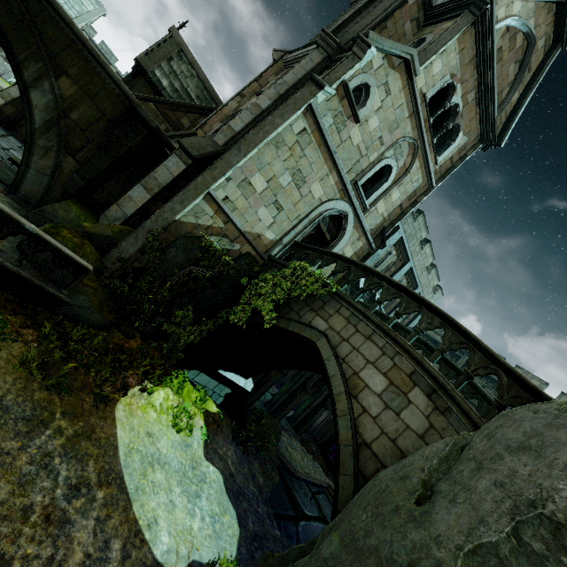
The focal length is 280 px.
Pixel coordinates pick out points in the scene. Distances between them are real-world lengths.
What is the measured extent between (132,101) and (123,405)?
9.29 meters

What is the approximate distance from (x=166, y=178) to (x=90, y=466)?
28.4ft

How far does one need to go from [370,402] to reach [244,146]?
829 cm

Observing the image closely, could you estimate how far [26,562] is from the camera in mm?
4051

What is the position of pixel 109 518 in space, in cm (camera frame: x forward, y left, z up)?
(535, 329, -444)

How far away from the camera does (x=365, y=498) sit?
12.6 ft

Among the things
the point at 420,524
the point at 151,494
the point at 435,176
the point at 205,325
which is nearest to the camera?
the point at 420,524

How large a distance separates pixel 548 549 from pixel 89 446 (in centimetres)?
727

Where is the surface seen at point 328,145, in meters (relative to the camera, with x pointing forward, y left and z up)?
(10.48, -1.65, 5.09)

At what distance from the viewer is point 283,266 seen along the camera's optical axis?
34.5ft

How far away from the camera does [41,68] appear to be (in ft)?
26.1

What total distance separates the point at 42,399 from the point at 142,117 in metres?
8.57

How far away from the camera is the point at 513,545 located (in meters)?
2.17

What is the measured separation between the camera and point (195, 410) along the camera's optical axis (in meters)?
10.4

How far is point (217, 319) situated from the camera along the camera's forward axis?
10086 mm

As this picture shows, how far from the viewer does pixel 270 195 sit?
34.1 ft

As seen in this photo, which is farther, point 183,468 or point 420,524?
point 183,468

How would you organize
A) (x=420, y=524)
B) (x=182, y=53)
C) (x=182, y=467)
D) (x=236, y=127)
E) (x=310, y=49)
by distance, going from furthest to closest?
1. (x=182, y=53)
2. (x=310, y=49)
3. (x=236, y=127)
4. (x=182, y=467)
5. (x=420, y=524)

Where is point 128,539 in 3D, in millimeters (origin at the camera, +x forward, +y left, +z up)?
(5402, 2946, -4887)

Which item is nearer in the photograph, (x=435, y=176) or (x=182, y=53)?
(x=435, y=176)

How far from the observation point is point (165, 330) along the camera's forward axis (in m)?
9.16

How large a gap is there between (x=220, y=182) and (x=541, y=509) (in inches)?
381
